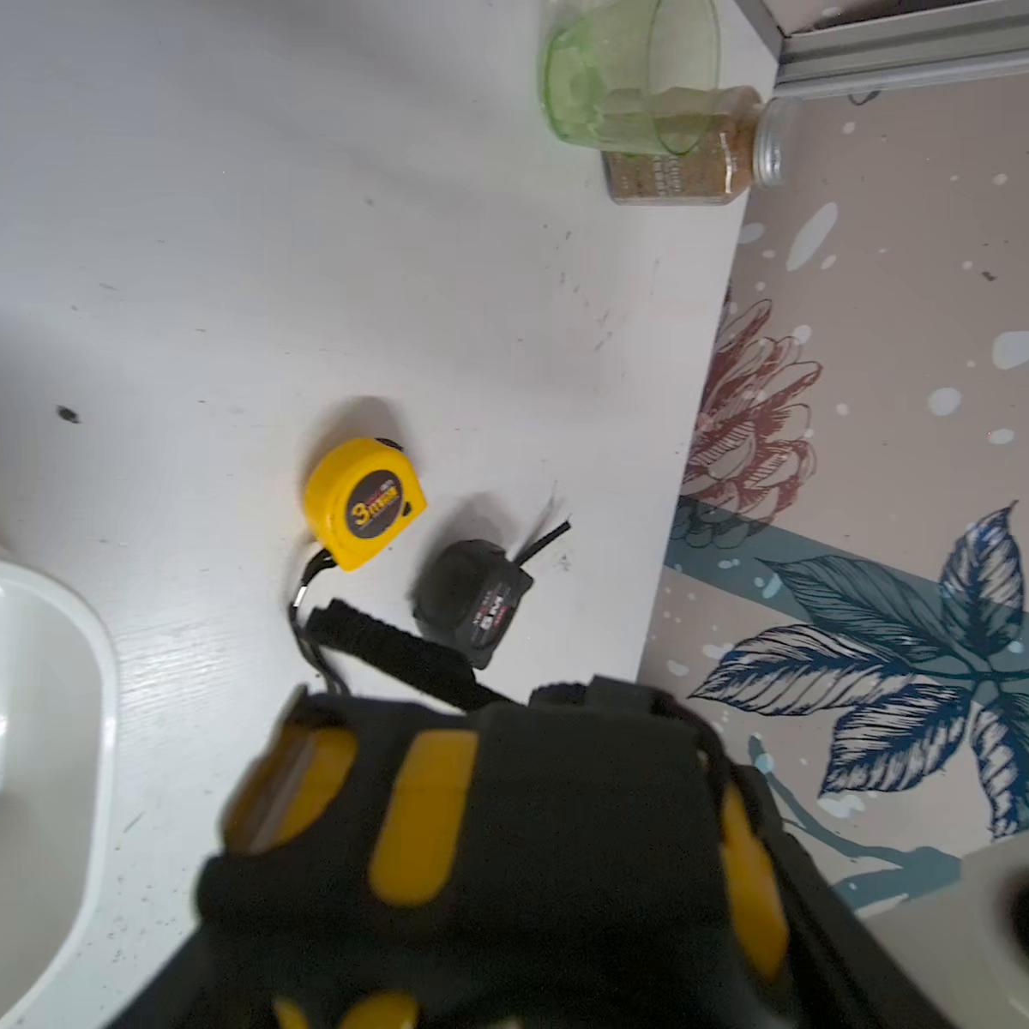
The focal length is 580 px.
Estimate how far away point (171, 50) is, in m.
0.206
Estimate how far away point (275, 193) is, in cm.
24.4
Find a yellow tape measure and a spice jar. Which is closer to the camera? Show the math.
Yellow tape measure: at (364, 498), depth ≈ 28.5 cm
Spice jar: at (736, 159), depth ≈ 33.6 cm
Compare the depths: 28.5 < 33.6
Closer: yellow tape measure
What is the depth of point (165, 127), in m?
0.210
